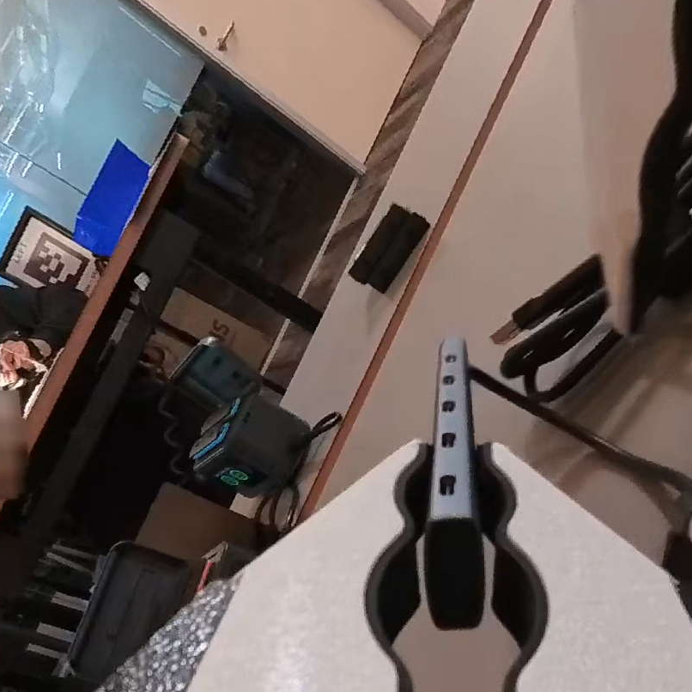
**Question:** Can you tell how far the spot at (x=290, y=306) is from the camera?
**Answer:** 2.12 m.

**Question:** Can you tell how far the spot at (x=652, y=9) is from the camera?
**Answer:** 0.13 m.

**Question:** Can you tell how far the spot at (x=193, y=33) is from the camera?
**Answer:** 4.10 m.

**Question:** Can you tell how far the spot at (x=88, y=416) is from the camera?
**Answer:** 1.58 m.

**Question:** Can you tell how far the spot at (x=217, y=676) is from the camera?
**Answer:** 0.08 m.

